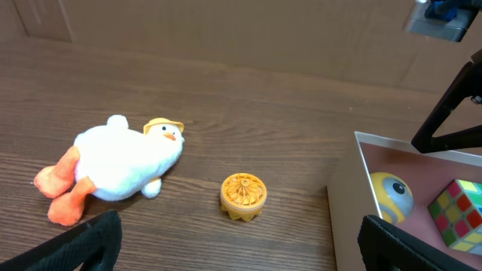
[request] Robot, how far are your fingertips from the round yellow lattice toy located at x=243, y=188? Round it.
[reply] roughly 18 cm
[request] On which side, left or right, of the fingers is the yellow-and-blue ball?
[reply] right
[request] For alignment with the white plush duck, would you move the gripper left or right?
[reply] left
[request] Along the approach vector, what's the offset from the TCP to the yellow-and-blue ball? Round it.
[reply] roughly 13 cm
